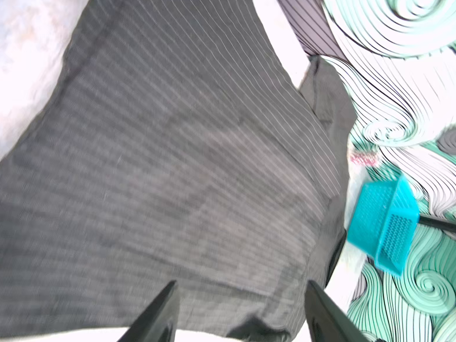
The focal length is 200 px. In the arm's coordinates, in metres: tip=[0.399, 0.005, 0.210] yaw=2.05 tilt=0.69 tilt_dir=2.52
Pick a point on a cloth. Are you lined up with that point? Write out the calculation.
Cloth: at (163, 148)
Going straight down, the gripper lands at: (146, 195)
Error right in the image: about 0.025 m
Error up in the image: about 0.056 m
Image right, in the arm's axes = (cos(yaw), sin(yaw)) = (cos(2.05), sin(2.05)) = (-0.461, 0.887)
Image up, in the arm's axes = (-sin(yaw), cos(yaw)) = (-0.887, -0.461)
Move = error right * image right + error up * image up = 0.025 * (-0.461, 0.887) + 0.056 * (-0.887, -0.461) = (-0.061, -0.004) m
Goal = tip + move = (0.399, 0.005) + (-0.061, -0.004) = (0.338, 0.001) m
Length of the move = sqrt((-0.061)^2 + (-0.004)^2) = 0.061 m
Lined up (within 0.02 m)? 0.061 >= 0.02, so no
